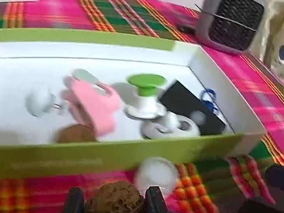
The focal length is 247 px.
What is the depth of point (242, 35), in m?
0.369
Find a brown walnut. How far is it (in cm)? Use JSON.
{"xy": [113, 208], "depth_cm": 10.6}
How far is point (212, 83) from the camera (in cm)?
27.1
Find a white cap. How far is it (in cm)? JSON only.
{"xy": [156, 174], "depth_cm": 16.2}
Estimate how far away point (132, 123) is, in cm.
21.4
